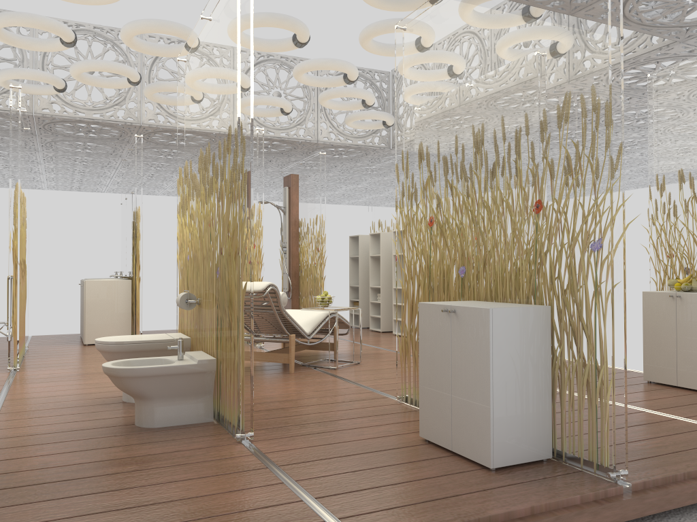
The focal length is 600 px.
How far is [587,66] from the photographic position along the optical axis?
266 cm

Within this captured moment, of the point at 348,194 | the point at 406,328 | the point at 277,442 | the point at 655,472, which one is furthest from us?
the point at 348,194

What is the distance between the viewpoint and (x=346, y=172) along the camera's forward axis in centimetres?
1157

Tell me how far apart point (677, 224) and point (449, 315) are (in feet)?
10.00

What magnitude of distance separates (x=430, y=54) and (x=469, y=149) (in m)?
0.78

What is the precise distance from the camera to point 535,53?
2.95 metres

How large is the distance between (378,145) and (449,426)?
6866 mm

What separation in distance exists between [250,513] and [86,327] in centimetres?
588

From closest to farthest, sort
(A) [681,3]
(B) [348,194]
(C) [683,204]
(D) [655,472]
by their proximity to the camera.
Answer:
(D) [655,472], (A) [681,3], (C) [683,204], (B) [348,194]

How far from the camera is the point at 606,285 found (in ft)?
8.39

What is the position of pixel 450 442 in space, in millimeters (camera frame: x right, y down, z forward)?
(497, 886, 2947)

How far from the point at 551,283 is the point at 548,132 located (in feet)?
2.35

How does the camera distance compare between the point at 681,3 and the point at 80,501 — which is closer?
the point at 80,501

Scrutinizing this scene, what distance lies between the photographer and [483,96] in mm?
3307

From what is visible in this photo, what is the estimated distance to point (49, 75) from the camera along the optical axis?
6.65 meters

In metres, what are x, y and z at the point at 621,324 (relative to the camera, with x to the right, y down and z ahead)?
(1.16, 0.27, 2.57)

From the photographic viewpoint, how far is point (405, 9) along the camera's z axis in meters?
4.85

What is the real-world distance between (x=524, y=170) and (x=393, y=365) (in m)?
3.12

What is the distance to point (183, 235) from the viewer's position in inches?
179

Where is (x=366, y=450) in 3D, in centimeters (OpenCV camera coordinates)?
(9, 95, 300)

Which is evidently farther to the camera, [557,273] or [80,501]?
[557,273]

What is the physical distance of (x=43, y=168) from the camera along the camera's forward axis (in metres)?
11.0

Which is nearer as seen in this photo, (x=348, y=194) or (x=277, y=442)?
(x=277, y=442)
